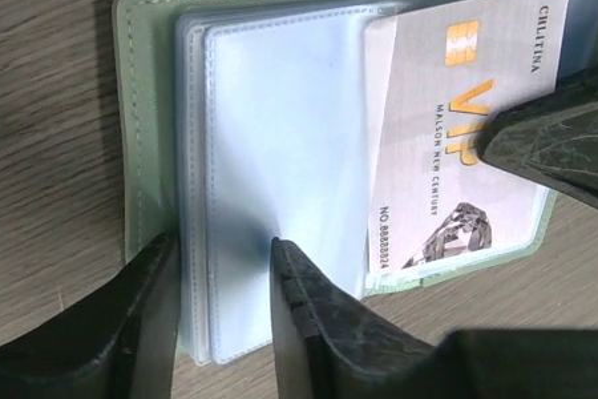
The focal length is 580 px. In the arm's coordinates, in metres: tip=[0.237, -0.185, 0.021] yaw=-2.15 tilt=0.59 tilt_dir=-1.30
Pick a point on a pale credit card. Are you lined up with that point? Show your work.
Pale credit card: at (461, 56)
Where the gripper would land: (218, 245)
Offset right in the image ≈ 0.071 m
Offset up in the image ≈ 0.044 m
Image right, in the arm's axes = (cos(yaw), sin(yaw)) = (cos(-2.15), sin(-2.15)) = (-0.547, -0.837)
Image up, in the arm's axes = (-sin(yaw), cos(yaw)) = (0.837, -0.547)
Move = offset right × image right + offset up × image up = 0.071 × (-0.547, -0.837) + 0.044 × (0.837, -0.547) = (-0.002, -0.083) m
New position = tip + move = (0.237, -0.185) + (-0.002, -0.083) = (0.235, -0.268) m
Distance to move = √((-0.002)² + (-0.083)²) = 0.083 m
Lined up (within 0.02 m)? 0.083 ≥ 0.02, so no
